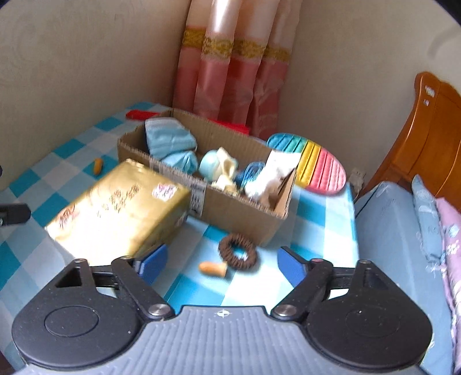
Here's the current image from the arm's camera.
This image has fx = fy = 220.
Looking through the camera, the gold tissue pack at [133, 210] is about 19 centimeters away.
The breadth of the brown scrunchie at [231, 240] is about 5 centimeters.
The distance separating the brown scrunchie at [231, 240] and the gold tissue pack at [133, 210] is roughly 12 centimeters.
The image puts the cardboard box at [216, 207] at a depth of 25 centimeters.
